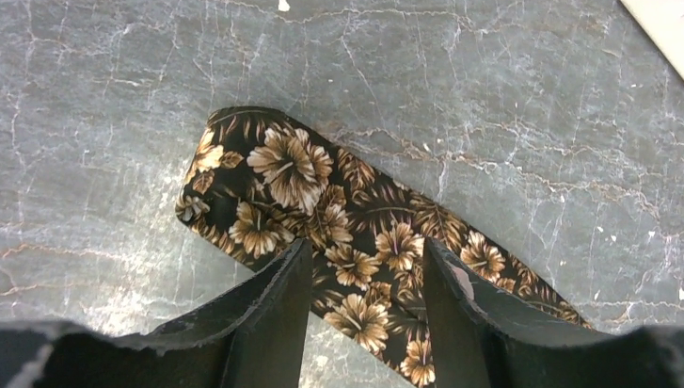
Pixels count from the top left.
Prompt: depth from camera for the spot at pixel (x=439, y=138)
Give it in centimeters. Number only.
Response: 18.5

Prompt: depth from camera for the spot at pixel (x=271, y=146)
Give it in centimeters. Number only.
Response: 14.8

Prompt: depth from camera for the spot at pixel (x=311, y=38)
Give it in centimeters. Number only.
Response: 17.1

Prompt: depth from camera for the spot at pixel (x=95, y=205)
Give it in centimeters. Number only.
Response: 16.0

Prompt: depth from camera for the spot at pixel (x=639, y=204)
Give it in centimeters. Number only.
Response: 21.0

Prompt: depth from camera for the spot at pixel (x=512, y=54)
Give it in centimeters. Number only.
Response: 18.9

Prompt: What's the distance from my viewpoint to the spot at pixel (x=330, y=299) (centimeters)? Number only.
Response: 17.3

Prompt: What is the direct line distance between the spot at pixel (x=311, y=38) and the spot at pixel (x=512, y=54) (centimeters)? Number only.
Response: 9.5

